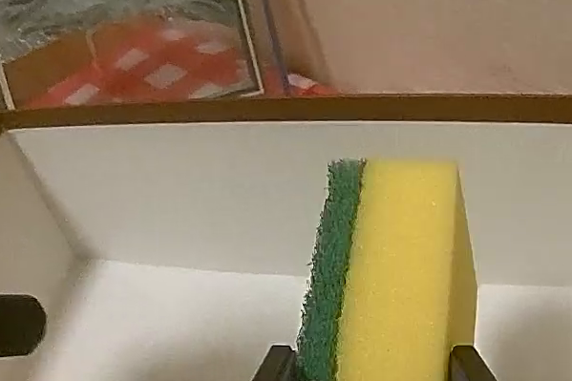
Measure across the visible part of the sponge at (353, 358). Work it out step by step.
Actual size ≈ 2.7 cm
Edge pixels: (300, 355), (447, 365)
Size in the image = √((447 − 300)² + (365 − 355)²) = 147 px
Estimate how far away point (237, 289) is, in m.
0.39
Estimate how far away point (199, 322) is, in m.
0.37
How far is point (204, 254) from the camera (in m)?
0.39
